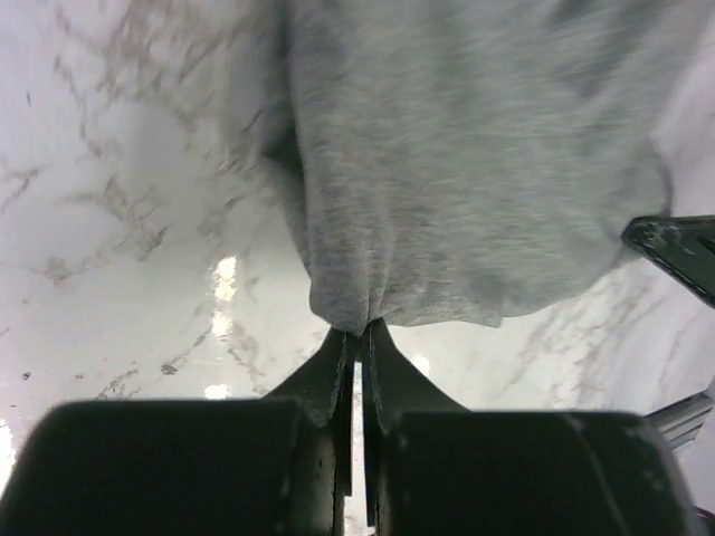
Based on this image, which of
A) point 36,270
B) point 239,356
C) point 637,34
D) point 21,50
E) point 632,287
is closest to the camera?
point 21,50

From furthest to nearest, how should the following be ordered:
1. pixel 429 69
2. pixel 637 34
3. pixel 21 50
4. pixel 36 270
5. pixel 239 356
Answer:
pixel 637 34, pixel 239 356, pixel 429 69, pixel 36 270, pixel 21 50

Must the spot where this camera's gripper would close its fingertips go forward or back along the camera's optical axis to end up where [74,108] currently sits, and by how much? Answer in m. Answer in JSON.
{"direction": "back", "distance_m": 0.028}

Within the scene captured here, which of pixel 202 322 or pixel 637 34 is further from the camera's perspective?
pixel 637 34

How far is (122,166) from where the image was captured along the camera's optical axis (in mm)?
133

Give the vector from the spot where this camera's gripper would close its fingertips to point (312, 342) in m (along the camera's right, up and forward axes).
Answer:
(-0.022, -0.015, 0.051)

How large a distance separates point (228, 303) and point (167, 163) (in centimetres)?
5.8

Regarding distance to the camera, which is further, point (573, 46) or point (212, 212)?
point (573, 46)

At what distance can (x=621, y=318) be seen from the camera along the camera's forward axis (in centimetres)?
35.9

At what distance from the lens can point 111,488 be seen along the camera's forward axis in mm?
30

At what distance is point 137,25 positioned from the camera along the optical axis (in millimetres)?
121

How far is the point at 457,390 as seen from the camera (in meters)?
0.28

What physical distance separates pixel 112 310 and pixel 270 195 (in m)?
0.07

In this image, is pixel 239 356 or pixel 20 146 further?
pixel 239 356

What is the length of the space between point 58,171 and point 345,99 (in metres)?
0.09

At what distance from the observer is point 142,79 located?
0.13 m

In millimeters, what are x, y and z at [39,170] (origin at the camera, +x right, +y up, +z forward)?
(-92, 28, 123)

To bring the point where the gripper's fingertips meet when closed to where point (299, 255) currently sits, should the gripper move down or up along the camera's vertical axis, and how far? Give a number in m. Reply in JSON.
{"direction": "up", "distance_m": 0.024}

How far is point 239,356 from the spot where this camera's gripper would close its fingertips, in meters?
0.06

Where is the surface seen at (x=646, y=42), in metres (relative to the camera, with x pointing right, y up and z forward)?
(0.149, 0.120, 0.228)

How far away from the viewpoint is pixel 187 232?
0.15m

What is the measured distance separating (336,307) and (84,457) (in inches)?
3.90

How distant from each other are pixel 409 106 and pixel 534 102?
2.98 inches

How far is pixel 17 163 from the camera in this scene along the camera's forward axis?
120 millimetres

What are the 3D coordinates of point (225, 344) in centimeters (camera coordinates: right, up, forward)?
(-5.6, -3.0, 17.8)

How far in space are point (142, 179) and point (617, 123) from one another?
237 millimetres

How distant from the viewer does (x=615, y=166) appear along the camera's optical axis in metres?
0.25
